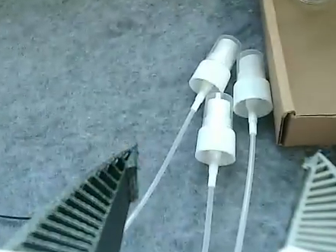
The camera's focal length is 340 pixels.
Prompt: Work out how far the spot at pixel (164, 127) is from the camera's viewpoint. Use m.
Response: About 0.229 m from the camera.

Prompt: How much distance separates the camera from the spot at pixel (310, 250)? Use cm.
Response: Close to 8.4 cm.

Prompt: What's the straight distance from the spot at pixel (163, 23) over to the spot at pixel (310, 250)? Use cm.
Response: It comes to 21.8 cm.

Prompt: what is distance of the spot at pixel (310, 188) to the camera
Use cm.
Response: Close to 10.4 cm.

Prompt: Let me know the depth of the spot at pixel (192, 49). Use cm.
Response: About 25.2 cm from the camera.

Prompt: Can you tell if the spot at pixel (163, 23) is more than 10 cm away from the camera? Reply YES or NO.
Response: YES

